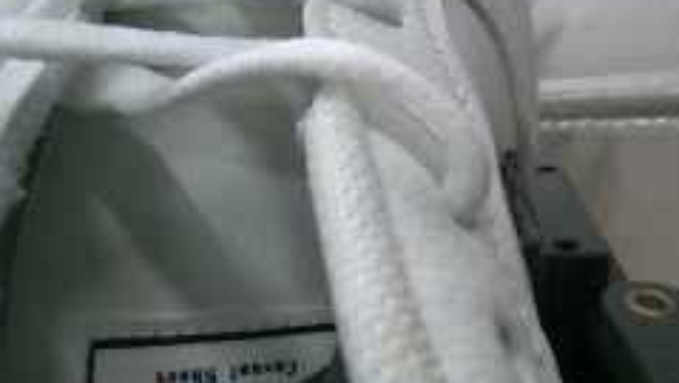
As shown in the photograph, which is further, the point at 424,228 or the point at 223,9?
the point at 223,9

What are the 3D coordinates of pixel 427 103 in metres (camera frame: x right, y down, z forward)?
(0.011, -0.011, 0.077)

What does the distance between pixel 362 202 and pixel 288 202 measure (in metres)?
0.030

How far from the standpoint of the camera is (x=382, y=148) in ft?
0.244

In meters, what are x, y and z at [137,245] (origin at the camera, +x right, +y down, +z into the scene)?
(-0.030, 0.008, 0.101)

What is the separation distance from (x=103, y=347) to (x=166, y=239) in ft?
0.058

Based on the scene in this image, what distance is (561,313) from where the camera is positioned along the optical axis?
7.8 cm

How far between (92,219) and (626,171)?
1.393ft

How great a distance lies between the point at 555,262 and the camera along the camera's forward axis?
7.7 cm

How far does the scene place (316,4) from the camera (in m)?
0.087

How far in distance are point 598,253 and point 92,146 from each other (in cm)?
7.6

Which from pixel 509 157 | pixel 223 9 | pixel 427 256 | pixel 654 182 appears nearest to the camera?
pixel 427 256

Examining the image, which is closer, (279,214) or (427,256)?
(427,256)

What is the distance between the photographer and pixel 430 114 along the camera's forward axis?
0.076 meters

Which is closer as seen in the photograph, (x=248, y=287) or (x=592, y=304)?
(x=592, y=304)

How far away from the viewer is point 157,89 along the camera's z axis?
8.9 centimetres

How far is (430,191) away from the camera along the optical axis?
72mm

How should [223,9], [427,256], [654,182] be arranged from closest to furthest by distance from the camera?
[427,256]
[223,9]
[654,182]

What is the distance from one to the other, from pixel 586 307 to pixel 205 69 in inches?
2.31

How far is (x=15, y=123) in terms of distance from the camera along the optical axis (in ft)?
0.288

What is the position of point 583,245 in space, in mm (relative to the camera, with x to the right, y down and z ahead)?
(32, 7, 79)

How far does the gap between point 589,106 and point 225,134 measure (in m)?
0.472

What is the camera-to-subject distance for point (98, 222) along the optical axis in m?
0.102
